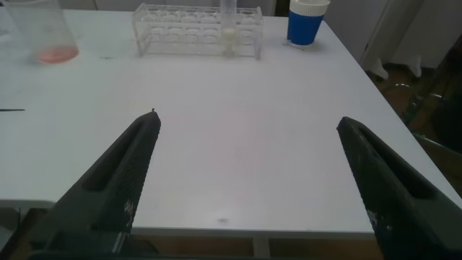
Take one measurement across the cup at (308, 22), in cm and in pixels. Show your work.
Physical size ~ 6.2 cm
Edge pixels: (289, 21), (320, 24)
Size in the image = sqrt((320 - 289)**2 + (24 - 21)**2) = 31 px
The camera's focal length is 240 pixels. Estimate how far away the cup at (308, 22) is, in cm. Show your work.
Depth = focal length * physical size / size in the image = 240 * 6.2 / 31 = 48.0 cm
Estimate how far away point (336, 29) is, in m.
1.486
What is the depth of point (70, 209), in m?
0.067
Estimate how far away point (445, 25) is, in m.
1.569
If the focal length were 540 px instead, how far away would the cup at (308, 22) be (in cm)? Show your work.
Depth = focal length * physical size / size in the image = 540 * 6.2 / 31 = 108.0 cm
